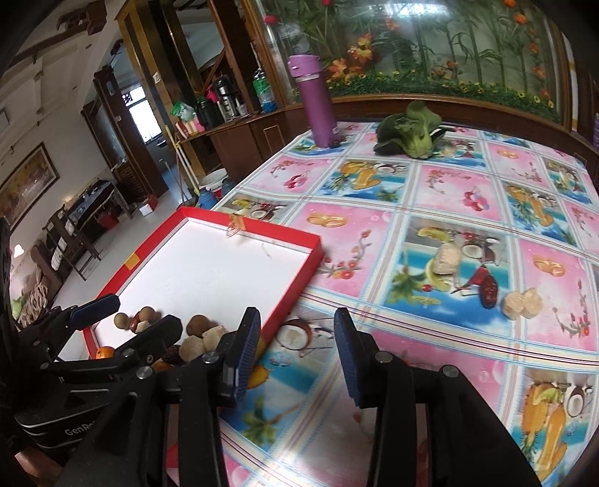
Checking: how far is the spot at pixel (x=165, y=218) from my camera right now in centimetres?
Approximately 236.7 centimeters.

I need to know which of the spot at pixel (x=434, y=77) and the spot at pixel (x=362, y=351) is farther from the camera.
The spot at pixel (x=434, y=77).

Which has the larger depth value, the spot at pixel (x=169, y=213) or the spot at pixel (x=332, y=56)?
The spot at pixel (x=169, y=213).

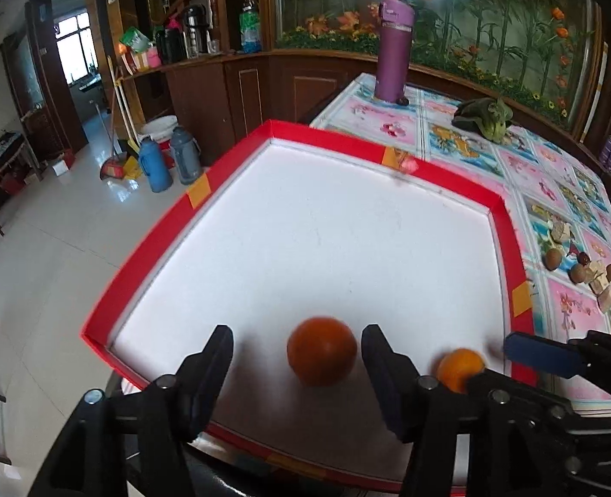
Checking: how far is the spot at pixel (x=245, y=359) from my camera right now in centimetres?
Approximately 13.1 centimeters.

I need to know which of the spot at pixel (x=156, y=56) and the spot at pixel (x=75, y=238) is farther from the camera.
The spot at pixel (x=75, y=238).

Which has the larger depth value, the spot at pixel (x=98, y=184) or the spot at pixel (x=291, y=155)?
The spot at pixel (x=98, y=184).

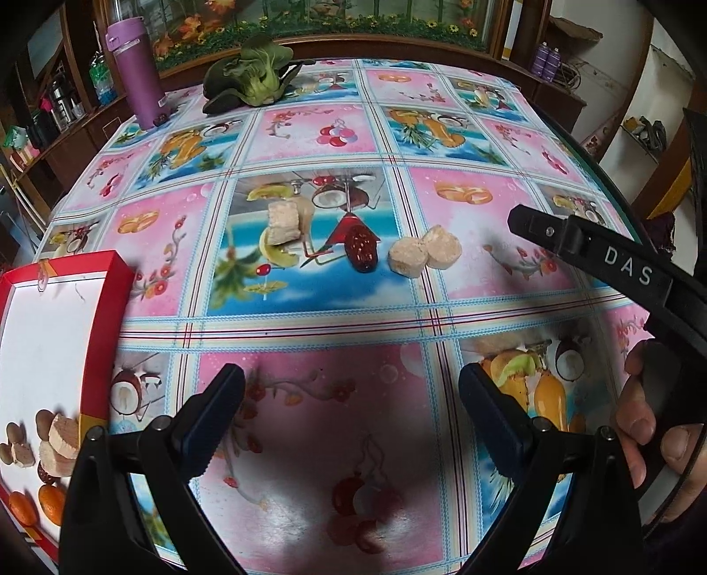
Checking: how far is the spot at pixel (x=374, y=94) from my camera right now in centimetres?
Approximately 30.3 centimeters.

I need to know which of the spot at pixel (x=333, y=201) and the spot at pixel (x=199, y=373) is farther from the camera.
The spot at pixel (x=333, y=201).

Which has the larger depth value, the spot at pixel (x=268, y=427) or the spot at pixel (x=276, y=67)?
The spot at pixel (x=276, y=67).

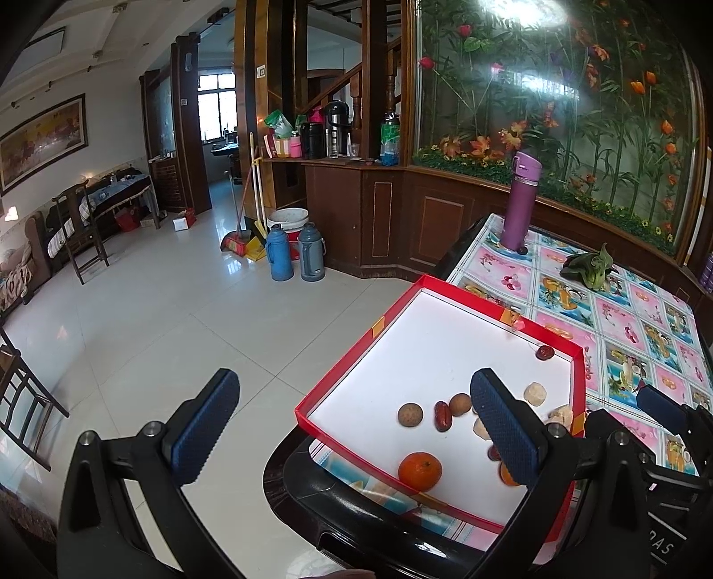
Checking: how far is the spot at pixel (x=495, y=236) from my camera right now in centimetres?
Approximately 58.9 centimeters.

I need to know which of the spot at pixel (x=178, y=146) and the spot at pixel (x=372, y=323) is farther from the camera.
The spot at pixel (x=178, y=146).

Which has the larger depth value, the spot at pixel (x=356, y=231) or the spot at pixel (x=573, y=278)?
The spot at pixel (x=356, y=231).

